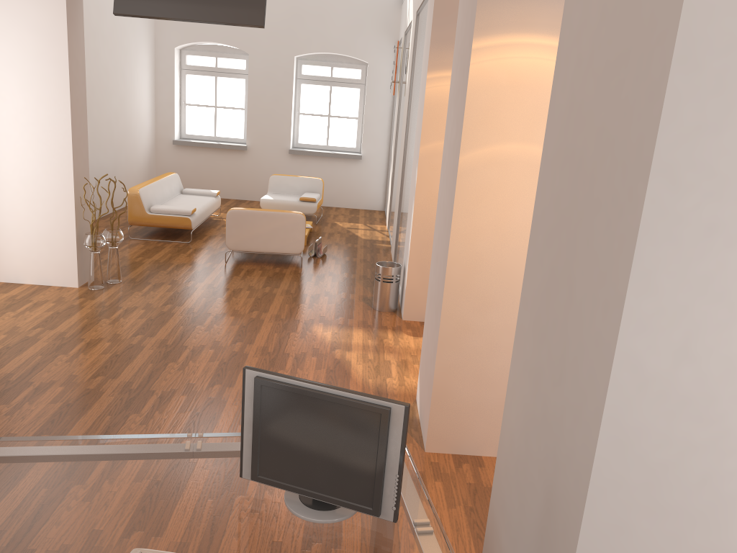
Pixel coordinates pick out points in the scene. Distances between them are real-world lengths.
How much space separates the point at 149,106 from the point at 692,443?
448 inches

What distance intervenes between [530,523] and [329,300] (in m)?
4.87

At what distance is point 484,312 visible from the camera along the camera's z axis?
3.54 meters

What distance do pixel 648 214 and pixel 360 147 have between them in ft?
36.6

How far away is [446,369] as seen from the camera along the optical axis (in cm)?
363

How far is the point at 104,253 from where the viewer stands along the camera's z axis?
295 inches

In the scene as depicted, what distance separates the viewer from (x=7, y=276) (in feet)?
20.2

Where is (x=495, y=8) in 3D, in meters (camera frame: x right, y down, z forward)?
(0.62, -1.31, 3.12)

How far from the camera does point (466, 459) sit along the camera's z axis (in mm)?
3725

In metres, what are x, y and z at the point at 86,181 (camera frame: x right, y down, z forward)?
(-2.74, -0.92, 6.19)

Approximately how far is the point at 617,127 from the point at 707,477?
2.38ft

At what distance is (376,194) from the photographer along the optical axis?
1193 centimetres

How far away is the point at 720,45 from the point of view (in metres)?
1.07

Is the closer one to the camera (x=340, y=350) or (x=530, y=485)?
(x=530, y=485)

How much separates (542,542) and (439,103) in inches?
178

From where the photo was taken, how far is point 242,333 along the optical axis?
539cm

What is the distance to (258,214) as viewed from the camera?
7.33 m

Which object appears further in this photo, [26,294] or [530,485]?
[26,294]

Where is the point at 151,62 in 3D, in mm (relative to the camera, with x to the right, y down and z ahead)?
(-3780, -3729, 11117)

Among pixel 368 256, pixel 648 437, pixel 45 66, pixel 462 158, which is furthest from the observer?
pixel 368 256

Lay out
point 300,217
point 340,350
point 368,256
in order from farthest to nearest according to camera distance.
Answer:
point 368,256
point 300,217
point 340,350

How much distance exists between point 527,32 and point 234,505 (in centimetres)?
256
